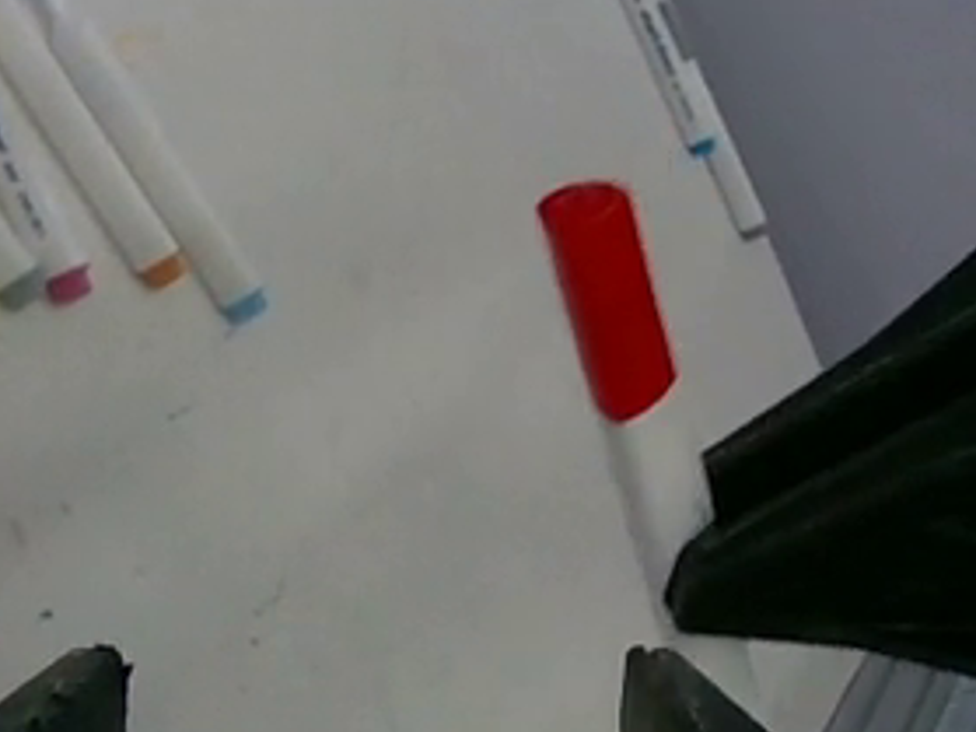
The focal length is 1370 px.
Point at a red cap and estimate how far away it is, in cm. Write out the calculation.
Position in the image: (589, 218)
Edges: (578, 182), (646, 411)
Span in pixels = √((646 − 578)² + (411 − 182)²) = 239 px
Physical span ≈ 3.1 cm
Depth = focal length × physical span ÷ span in pixels = 1370 × 3.1 ÷ 239 = 17.8 cm
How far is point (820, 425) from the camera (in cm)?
19.4
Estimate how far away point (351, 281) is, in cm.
44.1
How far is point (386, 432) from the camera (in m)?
0.438
